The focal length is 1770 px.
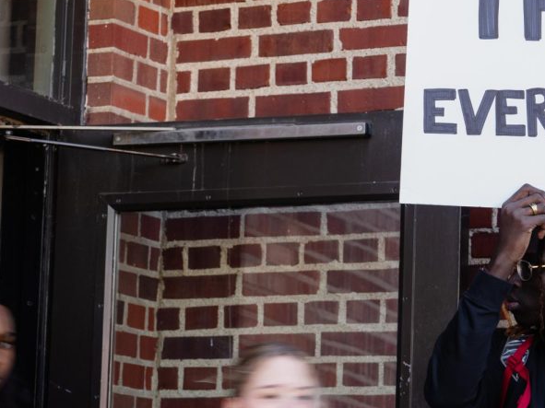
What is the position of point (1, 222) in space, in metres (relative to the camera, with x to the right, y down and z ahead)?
(-0.84, 0.06, 5.51)

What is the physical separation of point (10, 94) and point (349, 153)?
3.36 feet

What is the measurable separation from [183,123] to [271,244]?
45cm

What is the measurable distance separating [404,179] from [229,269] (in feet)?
3.49

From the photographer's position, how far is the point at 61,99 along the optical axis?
5485 mm

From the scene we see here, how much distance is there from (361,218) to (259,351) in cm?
203

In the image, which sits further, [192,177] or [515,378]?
[192,177]

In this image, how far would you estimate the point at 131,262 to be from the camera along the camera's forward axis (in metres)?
5.37

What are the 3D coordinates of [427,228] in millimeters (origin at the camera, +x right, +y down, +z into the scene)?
(433, 70, 4939)

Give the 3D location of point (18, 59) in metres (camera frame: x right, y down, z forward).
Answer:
(-0.77, -0.44, 5.38)

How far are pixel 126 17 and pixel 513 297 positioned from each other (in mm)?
1753

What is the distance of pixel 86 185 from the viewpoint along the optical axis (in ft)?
17.5

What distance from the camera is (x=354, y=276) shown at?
16.9 ft

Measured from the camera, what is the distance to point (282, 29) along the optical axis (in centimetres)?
551

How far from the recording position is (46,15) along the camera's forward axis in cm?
551

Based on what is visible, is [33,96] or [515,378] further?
[33,96]

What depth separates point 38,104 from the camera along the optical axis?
5341mm

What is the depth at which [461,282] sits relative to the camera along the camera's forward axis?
506 centimetres

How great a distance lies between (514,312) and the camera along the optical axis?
175 inches

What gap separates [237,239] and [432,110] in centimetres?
105
